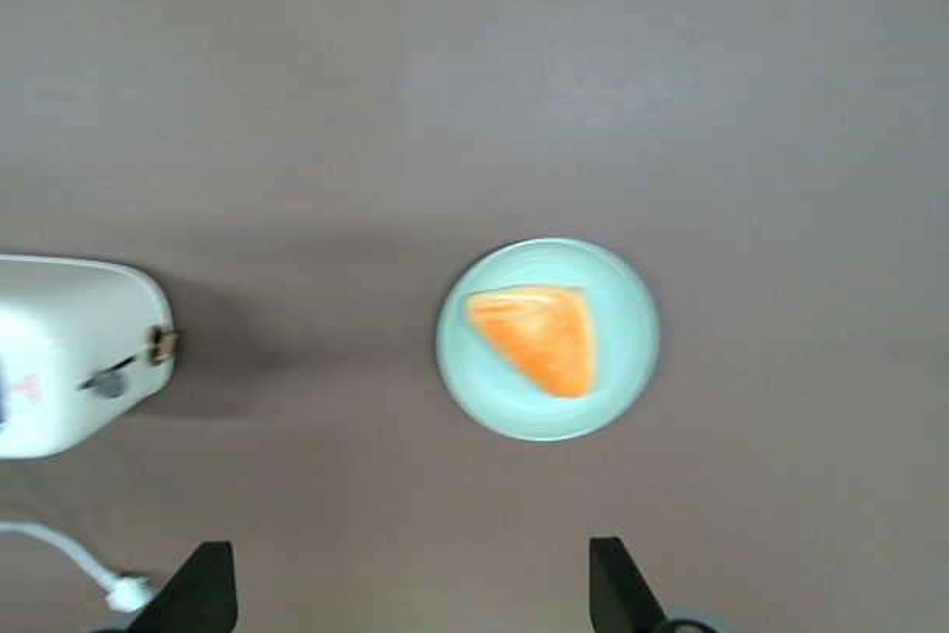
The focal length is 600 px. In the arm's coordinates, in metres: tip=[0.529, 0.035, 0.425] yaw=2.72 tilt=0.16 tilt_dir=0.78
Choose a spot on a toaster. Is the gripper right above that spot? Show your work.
Toaster: pixel (42, 344)
Where the gripper would land: (473, 257)
Error right in the image ≈ -0.311 m
Error up in the image ≈ -0.033 m
Image right, in the arm's axes = (cos(yaw), sin(yaw)) = (cos(2.72), sin(2.72)) = (-0.912, 0.409)
Image up, in the arm's axes = (-sin(yaw), cos(yaw)) = (-0.409, -0.912)
Move = error right × image right + error up × image up = -0.311 × (-0.912, 0.409) + (-0.033) × (-0.409, -0.912) = (0.297, -0.097) m
New position = tip + move = (0.529, 0.035) + (0.297, -0.097) = (0.826, -0.062) m
Length of the move = √(0.297² + (-0.097)²) = 0.312 m
Lined up (within 0.02 m)? 0.312 ≥ 0.02, so no
